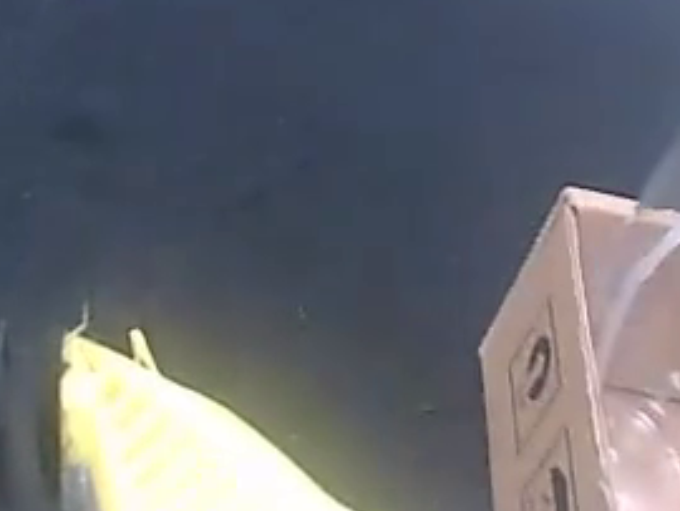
The surface at column 154, row 137 is at a depth of 294 millimeters.
From where the picture was taken, the surface at column 643, row 482 is about 267 millimeters away.
From the viewpoint of this photo, the surface at column 74, row 59 is 305 millimeters away.
Seen from the camera, the surface at column 41, row 331 lies at a depth of 245 millimeters.
